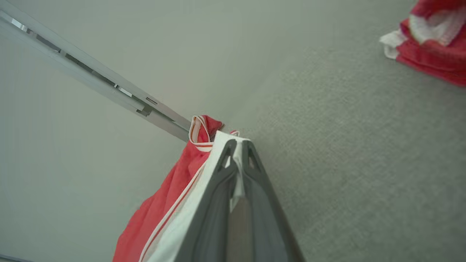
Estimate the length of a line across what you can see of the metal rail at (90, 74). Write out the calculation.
Real span ≈ 8.0 cm
Edge pixels: (84, 84), (99, 61)
Span in the image = √((99 - 84)² + (84 - 61)²) = 27 px
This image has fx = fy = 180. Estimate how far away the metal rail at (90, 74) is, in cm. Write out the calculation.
Depth = focal length · real span / span in the image = 180 · 8.0 / 27 = 53.3 cm
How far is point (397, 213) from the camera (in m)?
0.10
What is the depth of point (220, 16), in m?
0.50
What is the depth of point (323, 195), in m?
0.13
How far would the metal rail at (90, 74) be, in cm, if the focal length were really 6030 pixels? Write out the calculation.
Depth = focal length · real span / span in the image = 6030 · 8.0 / 27 = 1786.7 cm
